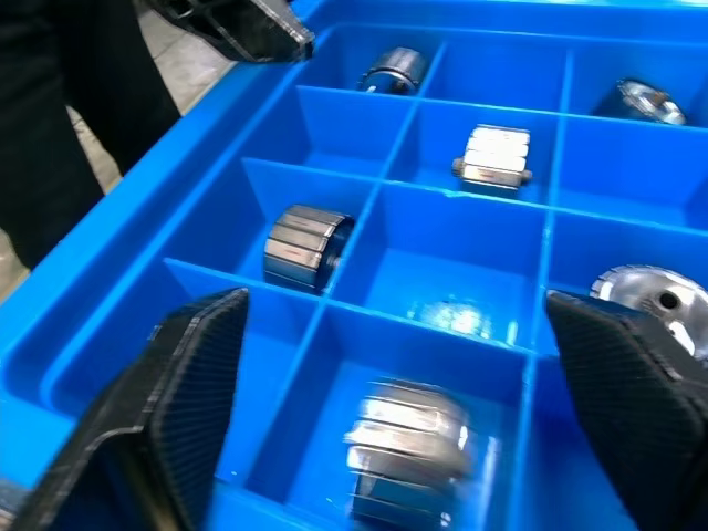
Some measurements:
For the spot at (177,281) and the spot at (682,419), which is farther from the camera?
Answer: spot at (177,281)
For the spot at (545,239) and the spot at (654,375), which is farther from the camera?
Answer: spot at (545,239)
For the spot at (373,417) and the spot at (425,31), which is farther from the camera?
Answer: spot at (425,31)
